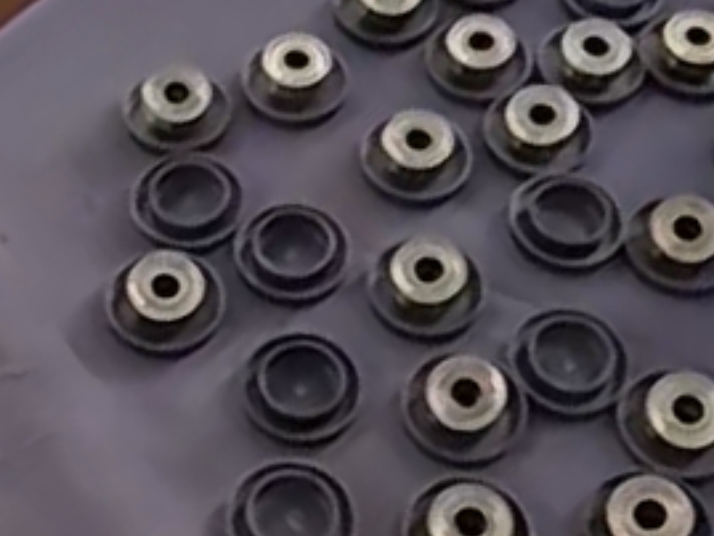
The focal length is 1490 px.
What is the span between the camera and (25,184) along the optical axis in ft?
1.49

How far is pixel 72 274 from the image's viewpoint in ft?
1.43

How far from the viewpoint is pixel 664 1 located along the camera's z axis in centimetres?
50.9

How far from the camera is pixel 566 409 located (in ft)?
1.38

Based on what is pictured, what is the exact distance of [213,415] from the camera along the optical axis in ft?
1.36

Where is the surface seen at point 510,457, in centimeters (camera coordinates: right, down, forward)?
(4.2, 5.2, 41.2)

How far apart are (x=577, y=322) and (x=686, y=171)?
0.07 meters

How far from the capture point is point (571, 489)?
1.346 ft

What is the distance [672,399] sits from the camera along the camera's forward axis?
0.41m

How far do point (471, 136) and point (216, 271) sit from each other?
9.5 cm

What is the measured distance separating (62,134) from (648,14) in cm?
20.0

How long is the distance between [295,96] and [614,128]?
103 millimetres

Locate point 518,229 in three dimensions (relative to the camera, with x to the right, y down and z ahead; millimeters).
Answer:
(48, -12, 455)

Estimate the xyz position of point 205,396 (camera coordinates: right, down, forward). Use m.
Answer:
(-0.043, 0.036, 0.418)

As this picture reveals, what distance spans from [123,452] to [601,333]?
0.460ft

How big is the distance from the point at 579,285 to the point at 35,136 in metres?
0.17

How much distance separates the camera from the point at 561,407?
0.42 meters

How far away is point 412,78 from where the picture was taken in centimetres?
48.9
